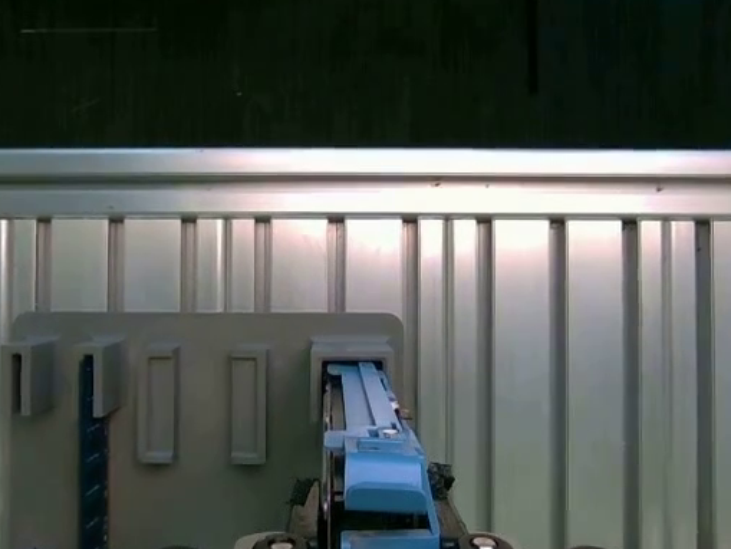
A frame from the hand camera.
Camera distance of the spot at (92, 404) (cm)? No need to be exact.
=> 27
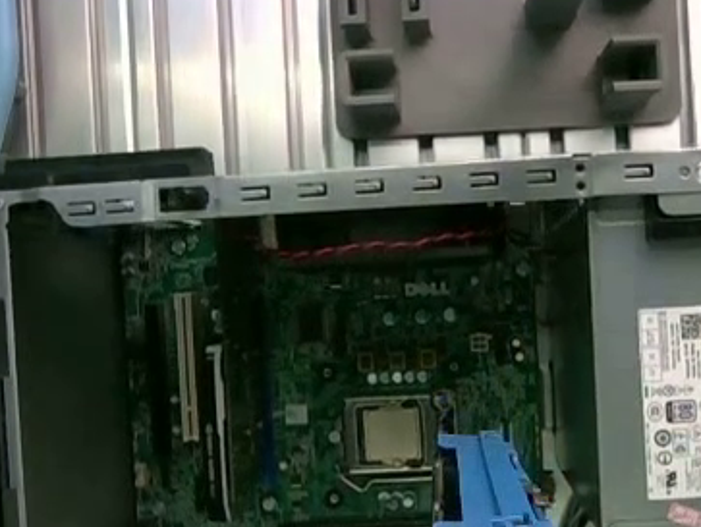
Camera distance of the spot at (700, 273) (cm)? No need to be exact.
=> 29
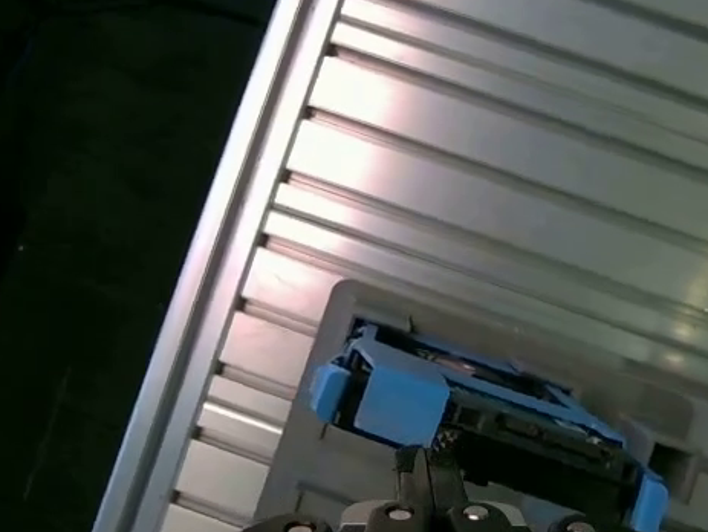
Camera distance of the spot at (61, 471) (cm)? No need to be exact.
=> 122
